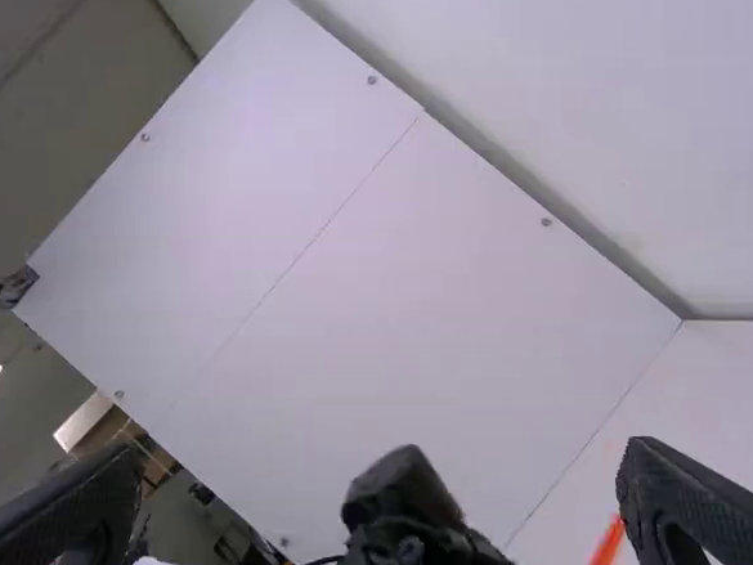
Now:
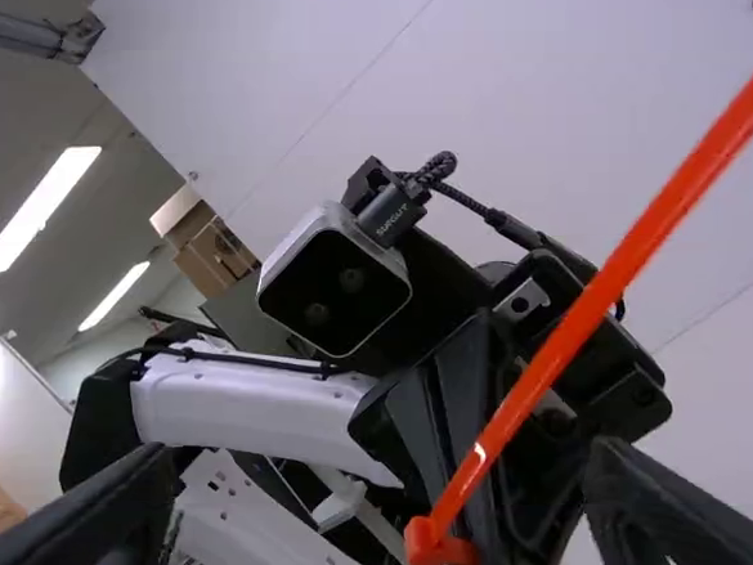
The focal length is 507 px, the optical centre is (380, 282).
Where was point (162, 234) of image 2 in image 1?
[69, 449]
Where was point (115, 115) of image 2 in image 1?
[21, 330]
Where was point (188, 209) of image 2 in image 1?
[101, 415]
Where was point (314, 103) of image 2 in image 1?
[229, 321]
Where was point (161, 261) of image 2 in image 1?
hidden
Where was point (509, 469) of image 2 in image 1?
moved
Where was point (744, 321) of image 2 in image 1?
[603, 453]
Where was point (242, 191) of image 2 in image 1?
[167, 403]
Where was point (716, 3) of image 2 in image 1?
[519, 222]
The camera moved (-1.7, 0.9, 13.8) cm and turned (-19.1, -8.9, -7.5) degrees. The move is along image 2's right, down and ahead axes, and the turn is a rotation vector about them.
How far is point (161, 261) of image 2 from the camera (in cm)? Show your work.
Match in image 1: hidden, so can't triangulate
Depth: about 406.7 cm
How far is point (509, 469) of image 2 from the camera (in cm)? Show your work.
Match in image 1: it moved, so can't triangulate
Depth: about 15.9 cm
